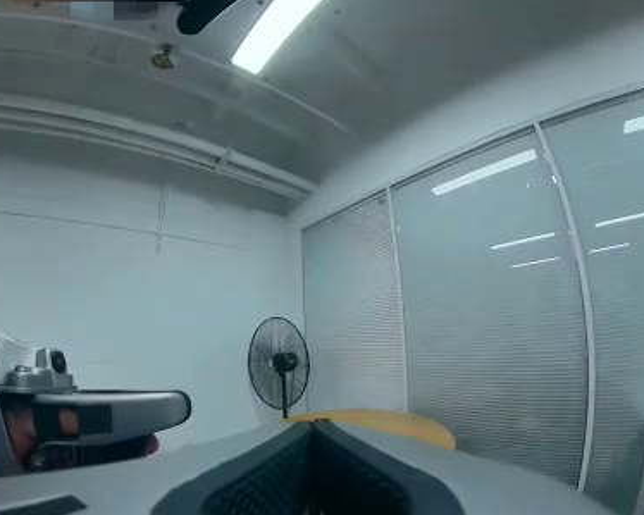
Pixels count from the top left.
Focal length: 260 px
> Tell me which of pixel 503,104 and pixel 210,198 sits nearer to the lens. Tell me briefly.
Going with pixel 503,104.
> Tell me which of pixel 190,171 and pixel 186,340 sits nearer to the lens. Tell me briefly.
Going with pixel 186,340.
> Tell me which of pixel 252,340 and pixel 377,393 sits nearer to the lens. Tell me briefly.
Going with pixel 377,393.
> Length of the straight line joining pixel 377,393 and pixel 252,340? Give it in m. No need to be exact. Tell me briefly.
That's roughly 1.1 m.
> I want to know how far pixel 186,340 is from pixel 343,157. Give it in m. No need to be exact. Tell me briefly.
It's about 2.1 m.
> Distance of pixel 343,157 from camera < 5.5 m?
yes
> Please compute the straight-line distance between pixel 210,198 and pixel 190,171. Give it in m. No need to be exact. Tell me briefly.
About 0.3 m apart.
